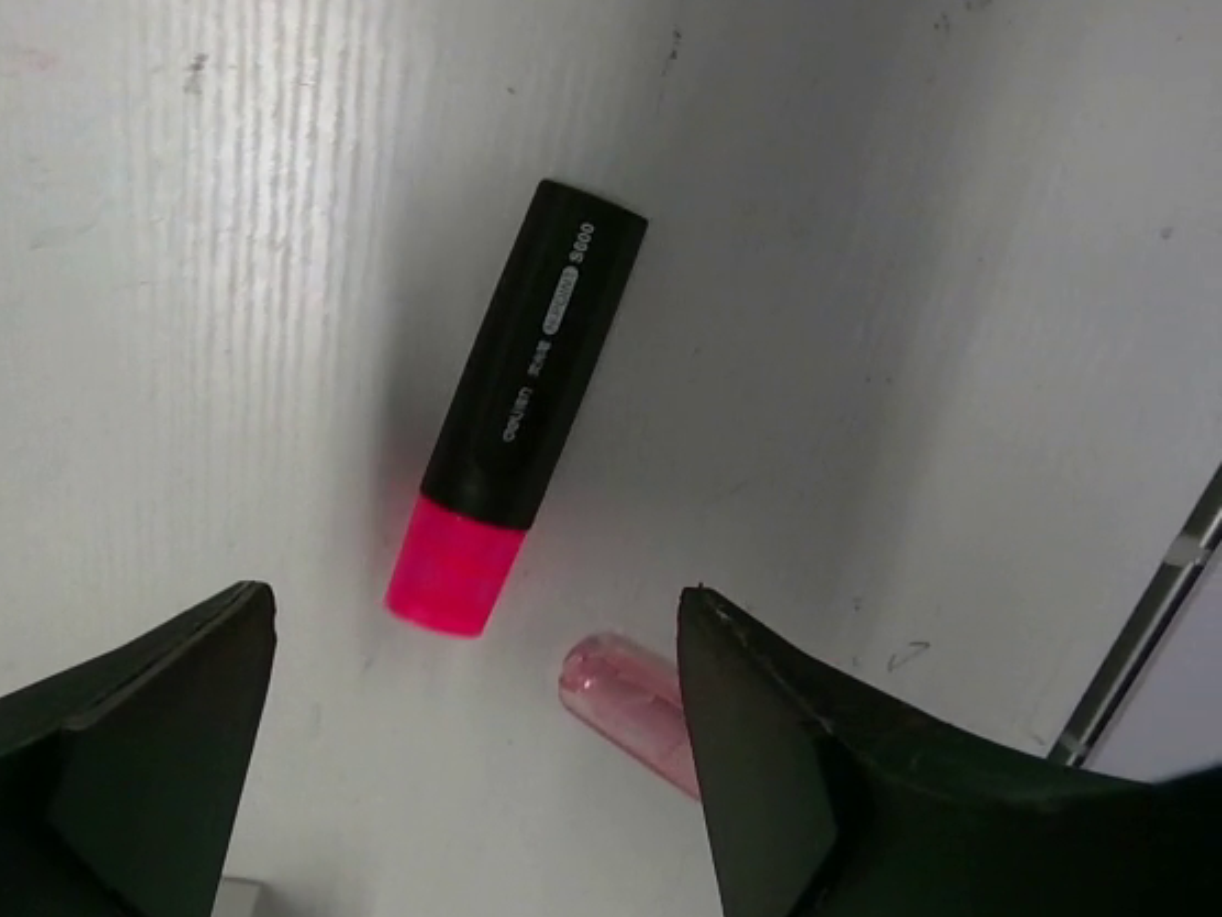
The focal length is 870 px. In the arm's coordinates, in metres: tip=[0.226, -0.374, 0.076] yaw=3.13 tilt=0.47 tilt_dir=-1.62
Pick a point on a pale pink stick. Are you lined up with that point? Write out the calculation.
Pale pink stick: pixel (618, 687)
Spot straight below the gripper: (475, 500)
Offset right in the picture ≈ 0.037 m
Offset up in the picture ≈ -0.057 m
Picture right, in the arm's axes = (cos(yaw), sin(yaw)) = (cos(3.13), sin(3.13)) = (-1.000, 0.012)
Picture up, in the arm's axes = (-sin(yaw), cos(yaw)) = (-0.012, -1.000)
Move = offset right × picture right + offset up × picture up = 0.037 × (-1.000, 0.012) + (-0.057) × (-0.012, -1.000) = (-0.036, 0.057) m
Target = tip + move = (0.226, -0.374) + (-0.036, 0.057) = (0.190, -0.317) m
Length of the move = √((-0.036)² + 0.057²) = 0.067 m
Lined up (within 0.02 m)? 0.067 ≥ 0.02, so no
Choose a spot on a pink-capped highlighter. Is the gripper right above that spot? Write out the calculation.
Pink-capped highlighter: pixel (570, 267)
Spot straight below the gripper: (475, 500)
Offset right in the picture ≈ 0.020 m
Offset up in the picture ≈ 0.049 m
Picture right, in the arm's axes = (cos(yaw), sin(yaw)) = (cos(3.13), sin(3.13)) = (-1.000, 0.012)
Picture up, in the arm's axes = (-sin(yaw), cos(yaw)) = (-0.012, -1.000)
Move = offset right × picture right + offset up × picture up = 0.020 × (-1.000, 0.012) + 0.049 × (-0.012, -1.000) = (-0.021, -0.049) m
Target = tip + move = (0.226, -0.374) + (-0.021, -0.049) = (0.205, -0.423) m
Length of the move = √((-0.021)² + (-0.049)²) = 0.053 m
Lined up (within 0.02 m)? 0.053 ≥ 0.02, so no
